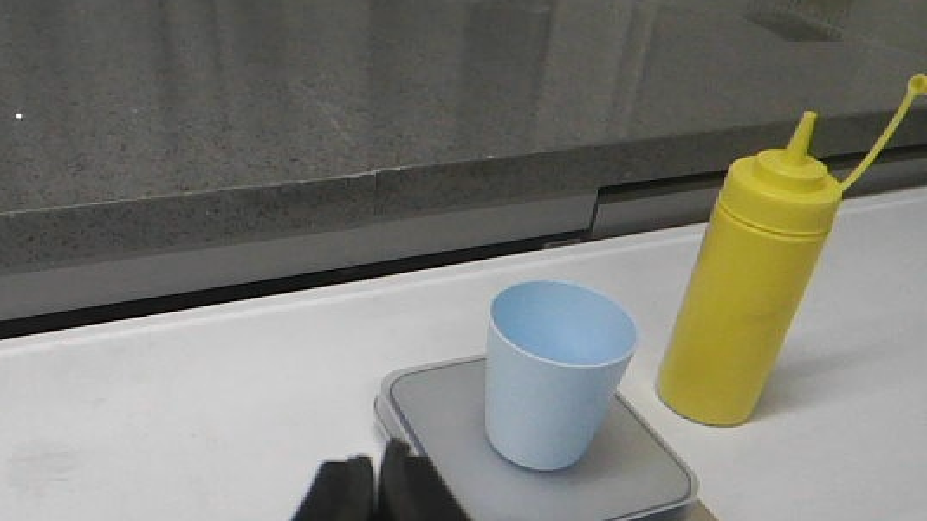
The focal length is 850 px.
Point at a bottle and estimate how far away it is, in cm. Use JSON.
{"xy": [778, 201], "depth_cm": 45.5}
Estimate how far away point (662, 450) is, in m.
0.479
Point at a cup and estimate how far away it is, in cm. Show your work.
Pixel: (563, 340)
Opposite edges: (545, 469), (568, 283)
Apparent size = √((568 - 545)² + (469 - 283)²) = 187 px
Physical size ≈ 9.9 cm
Depth = focal length × physical size / apparent size = 850 × 9.9 / 187 = 45.0 cm
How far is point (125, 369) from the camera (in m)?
0.563
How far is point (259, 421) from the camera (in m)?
0.531
